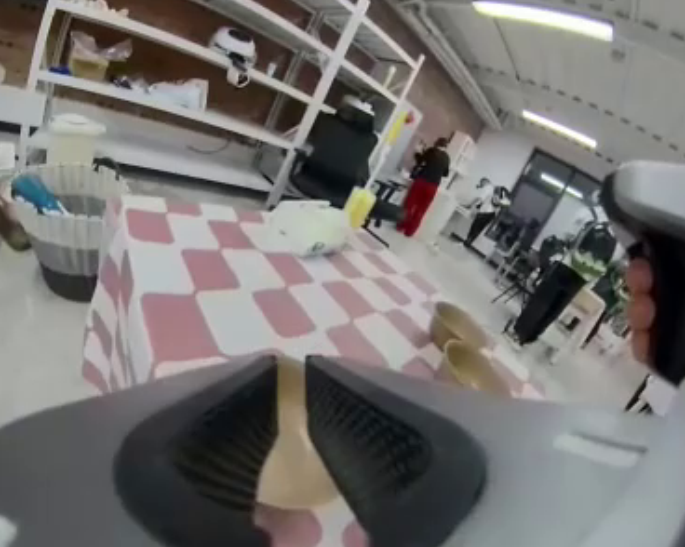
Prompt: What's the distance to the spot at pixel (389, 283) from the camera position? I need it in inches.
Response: Approximately 23.3 in

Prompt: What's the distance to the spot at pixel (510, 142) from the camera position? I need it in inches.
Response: Approximately 195.1 in

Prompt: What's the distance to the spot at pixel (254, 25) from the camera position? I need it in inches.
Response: Approximately 64.9 in

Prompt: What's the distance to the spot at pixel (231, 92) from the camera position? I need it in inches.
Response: Approximately 78.9 in

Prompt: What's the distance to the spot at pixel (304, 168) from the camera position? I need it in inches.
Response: Approximately 84.4 in

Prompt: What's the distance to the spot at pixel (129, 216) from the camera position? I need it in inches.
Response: Approximately 12.3 in

